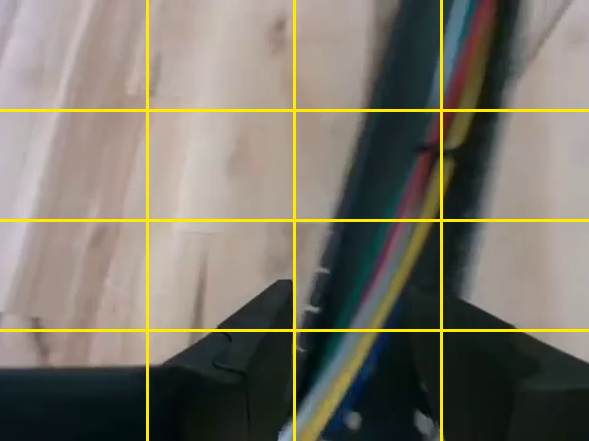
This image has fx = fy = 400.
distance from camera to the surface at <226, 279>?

approximately 195 mm

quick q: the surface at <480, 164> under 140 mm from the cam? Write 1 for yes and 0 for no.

0

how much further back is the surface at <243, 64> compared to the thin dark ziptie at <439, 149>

approximately 40 mm

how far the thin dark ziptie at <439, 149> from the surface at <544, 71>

approximately 73 mm

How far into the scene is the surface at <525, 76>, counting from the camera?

approximately 195 mm

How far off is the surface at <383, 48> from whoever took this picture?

approximately 208 mm

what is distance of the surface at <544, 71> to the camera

approximately 194 mm

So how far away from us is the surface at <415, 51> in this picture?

approximately 202 mm

